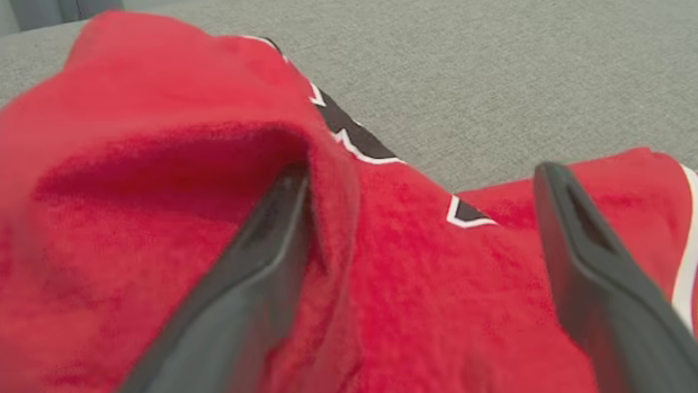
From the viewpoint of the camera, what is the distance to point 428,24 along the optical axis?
12.45 inches

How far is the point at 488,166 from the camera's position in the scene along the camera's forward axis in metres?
0.242

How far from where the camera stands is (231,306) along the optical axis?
7.9 cm

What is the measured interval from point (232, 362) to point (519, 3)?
0.336 meters

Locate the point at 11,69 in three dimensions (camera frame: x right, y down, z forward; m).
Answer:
(-0.145, -0.056, 0.247)

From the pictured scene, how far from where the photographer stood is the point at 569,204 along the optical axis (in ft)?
0.304

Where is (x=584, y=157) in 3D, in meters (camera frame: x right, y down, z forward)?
(0.112, -0.018, 0.250)

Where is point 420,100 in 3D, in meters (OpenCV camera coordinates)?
(0.036, -0.048, 0.268)

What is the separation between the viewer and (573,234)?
0.283 feet

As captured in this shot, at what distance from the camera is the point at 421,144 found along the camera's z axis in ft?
0.812

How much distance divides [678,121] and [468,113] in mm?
118

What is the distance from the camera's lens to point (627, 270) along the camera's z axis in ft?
0.258

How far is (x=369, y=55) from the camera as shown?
28.7cm

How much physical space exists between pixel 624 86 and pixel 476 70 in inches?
3.39

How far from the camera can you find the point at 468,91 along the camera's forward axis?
0.277m
